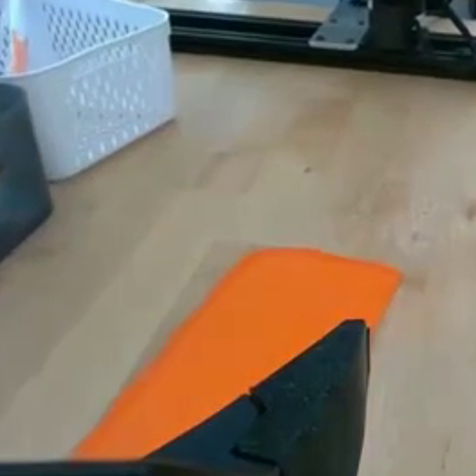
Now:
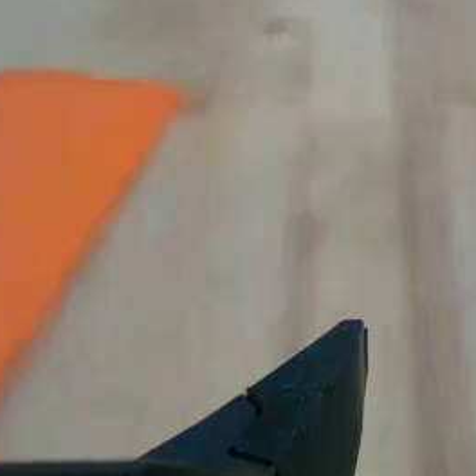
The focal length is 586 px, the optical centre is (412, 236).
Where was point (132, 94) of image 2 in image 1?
[363, 270]
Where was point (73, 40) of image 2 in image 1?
[316, 219]
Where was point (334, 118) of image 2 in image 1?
out of view
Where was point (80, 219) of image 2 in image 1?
hidden
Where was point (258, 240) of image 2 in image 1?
[469, 414]
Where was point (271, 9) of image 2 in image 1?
[469, 193]
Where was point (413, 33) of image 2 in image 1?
out of view
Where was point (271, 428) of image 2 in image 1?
on the gripper
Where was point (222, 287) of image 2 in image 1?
[441, 456]
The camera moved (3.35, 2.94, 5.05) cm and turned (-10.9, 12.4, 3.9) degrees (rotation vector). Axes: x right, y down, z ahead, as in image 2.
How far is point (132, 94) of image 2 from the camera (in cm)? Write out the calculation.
In image 1: (363, 270)
Lens distortion: small
Without the rotation = (363, 270) rotated by (10.9, -12.4, -3.9) degrees = (228, 165)
Disparity in x = 228 - 132 = 96 px
Pixels from centre = 228 - 412 = -184 px
Depth = (focal length * move right - pixels from centre * move ahead) / disparity = (586 * 3.35 - (-184) * 5.05) / 96 = (1963.1 - (-929.2)) / 96 = 2892.3 / 96 = 30.1 cm
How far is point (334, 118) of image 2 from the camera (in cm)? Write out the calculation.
In image 1: out of view, so can't triangulate
Depth by eye: about 30.6 cm
